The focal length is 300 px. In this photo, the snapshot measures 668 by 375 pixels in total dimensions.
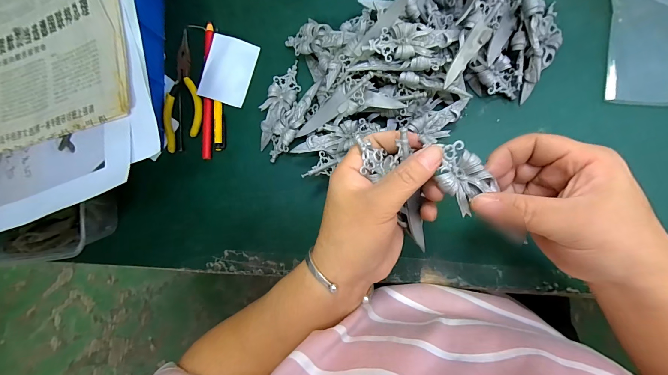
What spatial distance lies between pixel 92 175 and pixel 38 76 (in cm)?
11.2

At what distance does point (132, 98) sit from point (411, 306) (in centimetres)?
30.0

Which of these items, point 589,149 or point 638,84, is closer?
point 589,149

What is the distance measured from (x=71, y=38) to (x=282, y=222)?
0.828 feet

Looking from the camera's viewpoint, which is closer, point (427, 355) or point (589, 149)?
point (589, 149)

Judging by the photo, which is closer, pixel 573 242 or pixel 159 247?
pixel 573 242

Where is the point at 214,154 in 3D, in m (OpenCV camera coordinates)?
(-0.135, -0.037, 0.340)

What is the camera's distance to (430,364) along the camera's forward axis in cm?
20.4

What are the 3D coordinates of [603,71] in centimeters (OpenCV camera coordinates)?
(25.8, -11.1, 28.7)

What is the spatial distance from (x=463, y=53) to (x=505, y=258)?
0.197 m

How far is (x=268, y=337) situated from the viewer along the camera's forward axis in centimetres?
22.0

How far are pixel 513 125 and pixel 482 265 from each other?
14.3cm

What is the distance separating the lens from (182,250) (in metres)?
0.341

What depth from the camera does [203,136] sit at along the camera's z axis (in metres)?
0.340

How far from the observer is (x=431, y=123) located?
28.9cm

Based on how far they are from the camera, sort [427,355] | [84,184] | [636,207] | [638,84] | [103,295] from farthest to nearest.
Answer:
[103,295] → [638,84] → [84,184] → [427,355] → [636,207]

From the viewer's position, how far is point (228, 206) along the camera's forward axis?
340mm

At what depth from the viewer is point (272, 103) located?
1.068 ft

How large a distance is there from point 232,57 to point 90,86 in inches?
5.52

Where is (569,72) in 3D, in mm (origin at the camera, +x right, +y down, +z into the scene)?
(229, -112, 293)

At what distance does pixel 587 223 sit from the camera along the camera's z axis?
6.51 inches

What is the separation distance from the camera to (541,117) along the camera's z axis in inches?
11.65

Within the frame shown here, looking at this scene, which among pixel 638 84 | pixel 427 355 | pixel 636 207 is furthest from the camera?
pixel 638 84
